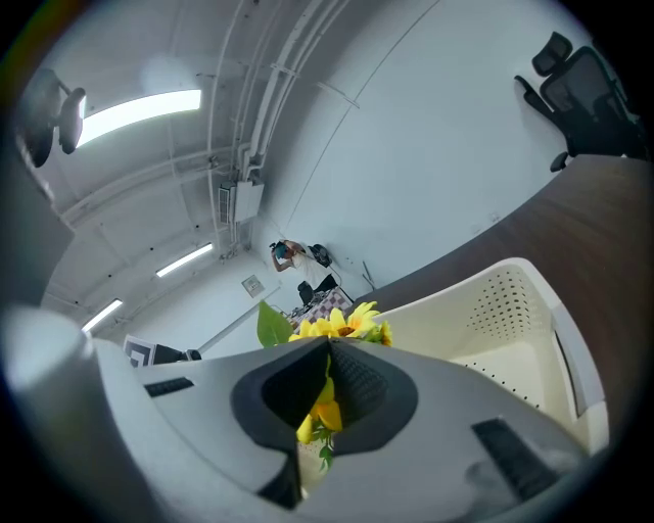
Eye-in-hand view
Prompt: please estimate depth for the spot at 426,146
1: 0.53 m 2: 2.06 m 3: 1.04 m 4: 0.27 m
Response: 3

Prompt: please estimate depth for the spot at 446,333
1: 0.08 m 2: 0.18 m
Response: 2

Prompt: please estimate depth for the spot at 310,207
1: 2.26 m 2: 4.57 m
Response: 1

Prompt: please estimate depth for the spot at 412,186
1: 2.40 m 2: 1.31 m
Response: 2

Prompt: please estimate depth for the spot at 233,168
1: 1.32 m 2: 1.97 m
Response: 2

